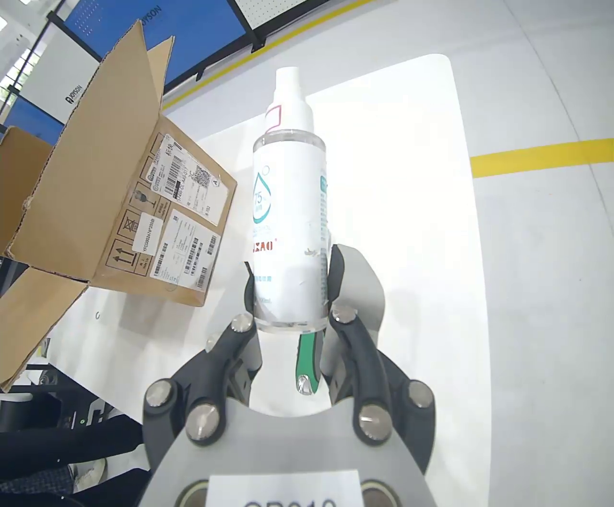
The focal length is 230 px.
Please report the distance between the lens and the spot at pixel (510, 109). (in inches)

34.8 in.

How far is the box at (158, 211) from me, looking through this camera, in inches?

11.8 in.

The green handle at (307, 365) is how far from the camera, in inches?

9.7 in.

Would you say the bottle at (288, 192) lies more than 2 in from where the camera is? (yes/no)

Yes.

Estimate the camera's range to the spot at pixel (329, 49). (in inches)

60.5 in.

Work out how far the spot at pixel (258, 129) is from the camera's viewpoint. (in inches)

18.1 in.

Is the spot at pixel (392, 166) less than 19 in out from the lens? (yes/no)

Yes.

